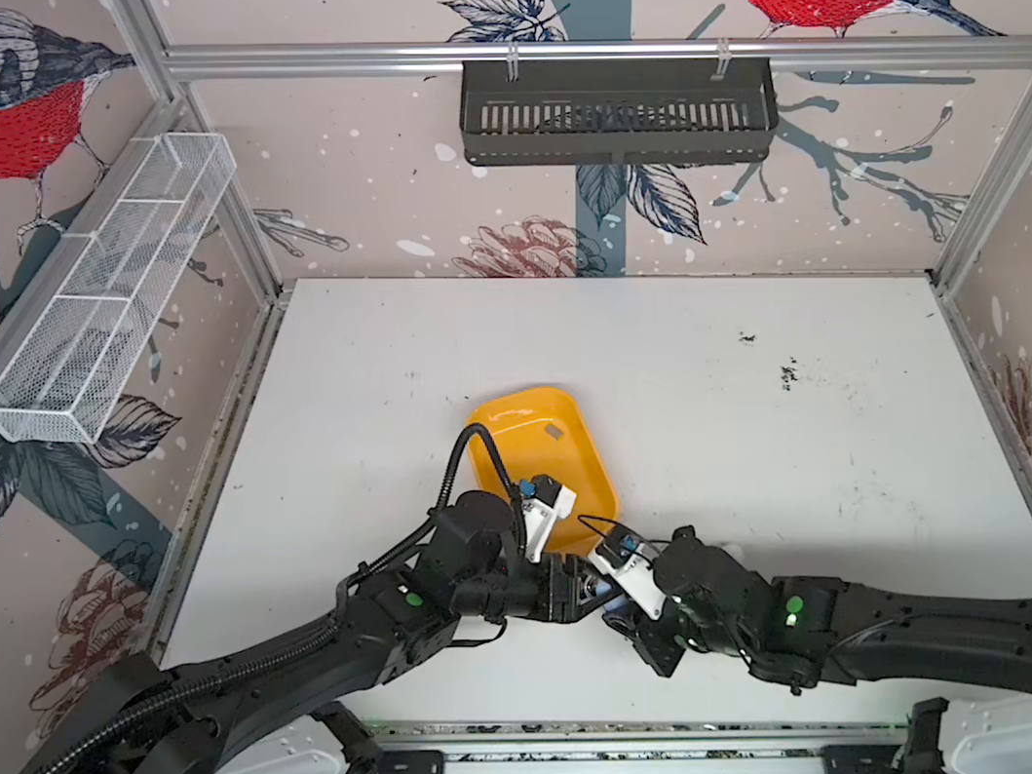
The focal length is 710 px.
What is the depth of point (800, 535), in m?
0.930
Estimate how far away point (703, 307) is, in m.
1.218
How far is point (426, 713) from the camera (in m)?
0.815
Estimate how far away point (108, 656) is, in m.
0.858
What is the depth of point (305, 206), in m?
1.167
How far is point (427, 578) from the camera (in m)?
0.660
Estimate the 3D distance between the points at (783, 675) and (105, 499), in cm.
79.4
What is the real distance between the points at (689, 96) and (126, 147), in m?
0.733
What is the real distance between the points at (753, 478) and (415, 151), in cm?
69.6
